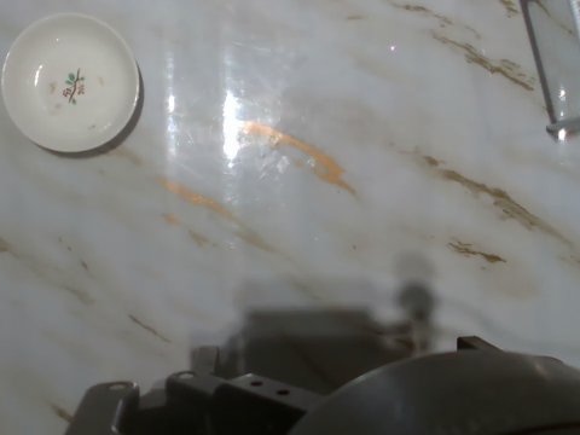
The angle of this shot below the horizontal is 85 degrees.
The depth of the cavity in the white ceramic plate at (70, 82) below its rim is 0.5 in.
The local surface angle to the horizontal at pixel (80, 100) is 1 degree.
